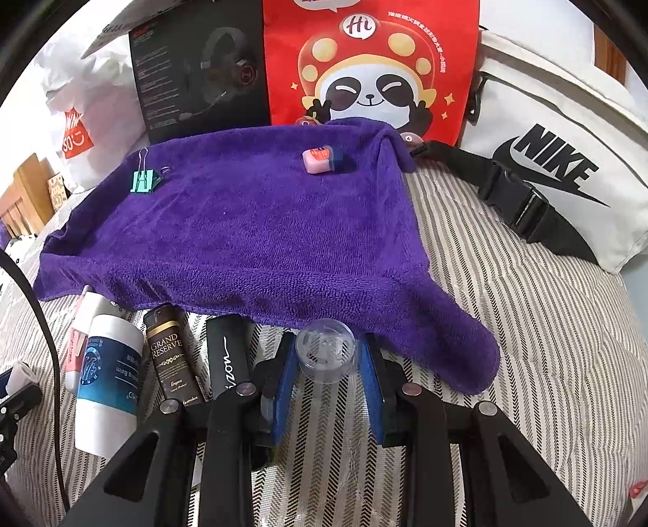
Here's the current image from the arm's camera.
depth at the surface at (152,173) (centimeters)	22.7
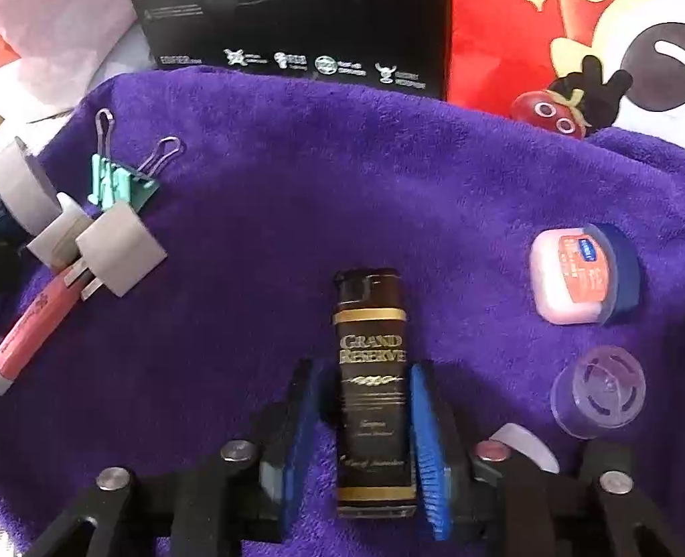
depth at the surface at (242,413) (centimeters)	12.9
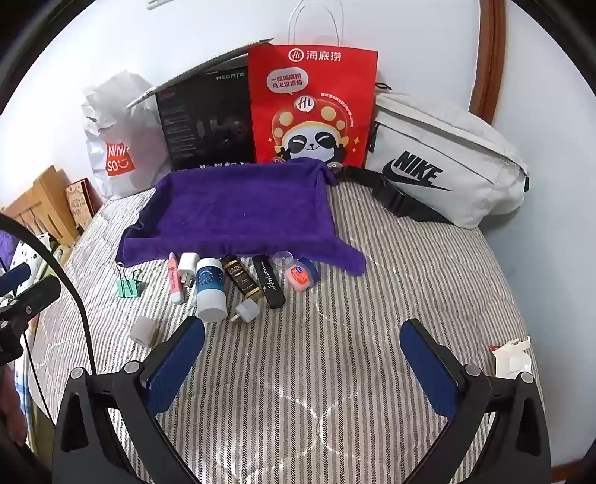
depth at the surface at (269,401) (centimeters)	19.4
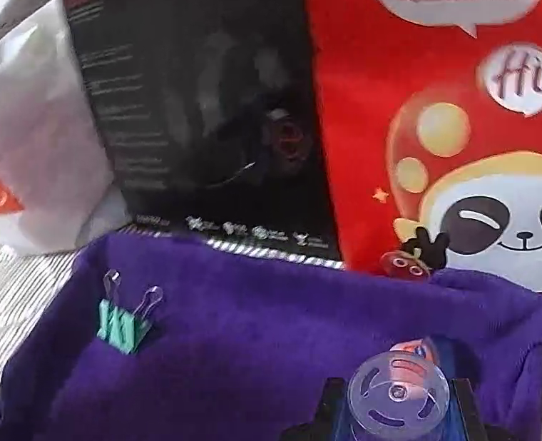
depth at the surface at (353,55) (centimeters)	20.2
